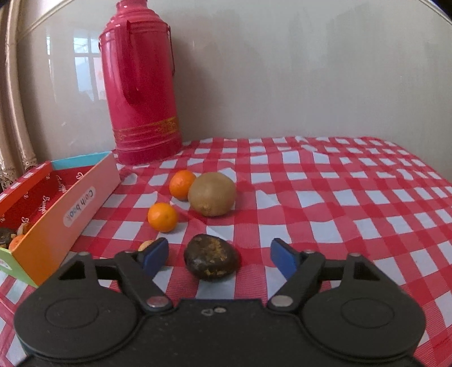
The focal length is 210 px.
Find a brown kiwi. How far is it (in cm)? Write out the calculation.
Location: (212, 194)
Edge pixels: (187, 194), (236, 194)
Size in the image = 236 - 187 = 49 px
Actual size ~ 5.4 cm
Depth = focal length * actual size / size in the image = 210 * 5.4 / 49 = 23.1 cm
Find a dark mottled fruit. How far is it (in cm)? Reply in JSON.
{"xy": [212, 261], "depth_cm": 14.7}
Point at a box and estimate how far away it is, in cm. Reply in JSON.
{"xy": [56, 223], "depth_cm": 17.3}
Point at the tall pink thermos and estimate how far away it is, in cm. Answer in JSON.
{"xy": [141, 85], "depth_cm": 31.5}
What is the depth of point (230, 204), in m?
0.225
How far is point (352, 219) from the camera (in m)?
0.202
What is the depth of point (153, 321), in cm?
4.8
